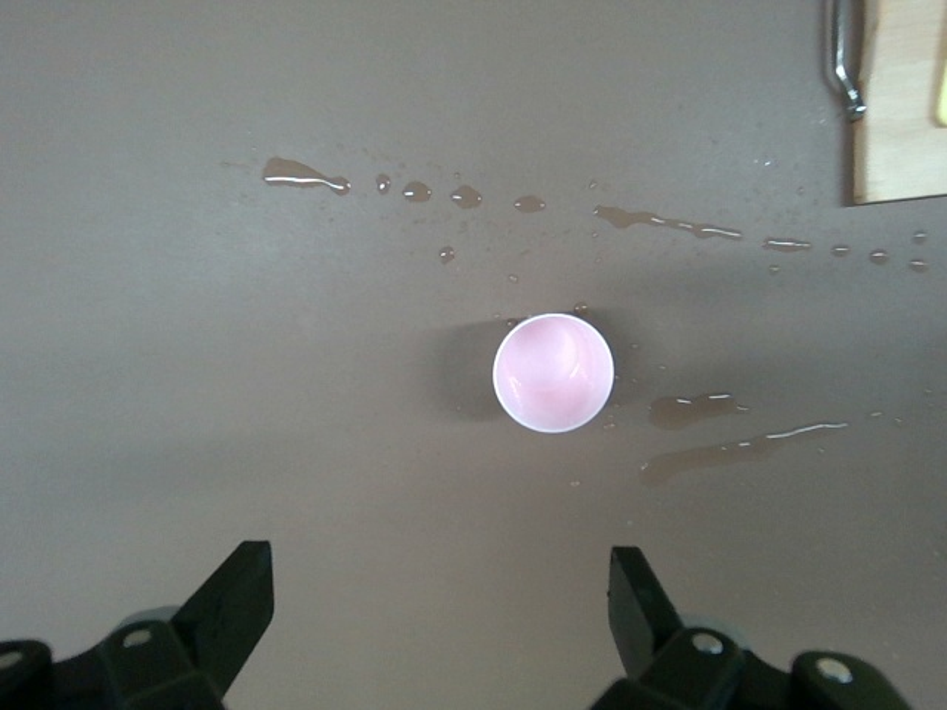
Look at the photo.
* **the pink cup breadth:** 0.081 m
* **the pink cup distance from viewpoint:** 0.429 m
